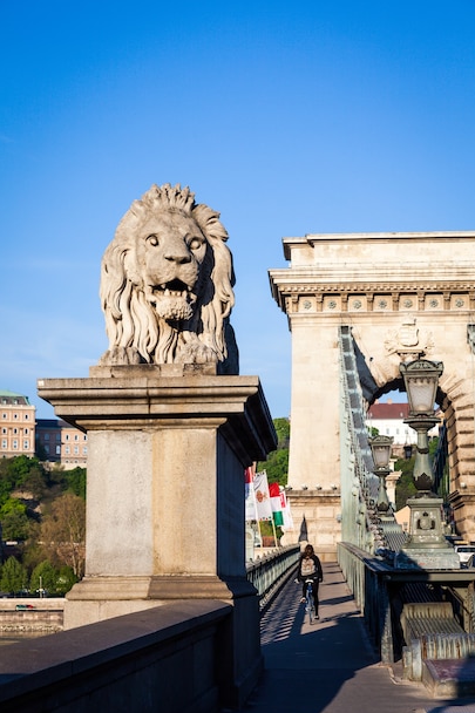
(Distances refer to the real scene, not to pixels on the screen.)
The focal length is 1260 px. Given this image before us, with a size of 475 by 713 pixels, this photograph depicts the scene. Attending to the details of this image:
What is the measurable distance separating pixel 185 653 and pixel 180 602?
0.55 m

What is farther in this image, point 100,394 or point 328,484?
point 328,484

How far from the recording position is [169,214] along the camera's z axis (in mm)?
7503

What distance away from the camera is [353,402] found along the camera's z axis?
44.4m

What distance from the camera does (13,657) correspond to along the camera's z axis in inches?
150

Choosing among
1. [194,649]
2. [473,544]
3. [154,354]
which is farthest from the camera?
[473,544]

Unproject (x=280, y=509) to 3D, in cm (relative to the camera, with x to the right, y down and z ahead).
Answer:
(129, 456, 3764)

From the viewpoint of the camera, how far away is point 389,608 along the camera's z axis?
11780 mm

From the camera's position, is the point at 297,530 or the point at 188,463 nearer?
the point at 188,463

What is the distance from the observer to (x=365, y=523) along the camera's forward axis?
27.8 m

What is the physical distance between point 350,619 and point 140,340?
11920 mm

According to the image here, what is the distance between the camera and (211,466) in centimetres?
677

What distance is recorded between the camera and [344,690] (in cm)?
851

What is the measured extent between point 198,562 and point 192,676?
0.75m

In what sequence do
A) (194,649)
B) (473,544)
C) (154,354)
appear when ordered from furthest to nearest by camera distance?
(473,544) > (154,354) > (194,649)

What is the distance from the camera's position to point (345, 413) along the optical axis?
4596 centimetres

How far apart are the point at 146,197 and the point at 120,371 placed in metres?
1.23

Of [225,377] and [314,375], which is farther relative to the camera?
[314,375]

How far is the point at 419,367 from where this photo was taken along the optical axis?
1425 centimetres

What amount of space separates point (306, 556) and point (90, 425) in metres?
14.8

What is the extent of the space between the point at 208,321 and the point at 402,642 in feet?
19.1

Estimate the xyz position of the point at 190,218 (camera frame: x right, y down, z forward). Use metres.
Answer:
(-0.28, -0.83, 7.58)

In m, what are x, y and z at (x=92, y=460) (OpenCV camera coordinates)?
(-0.79, 0.57, 6.89)
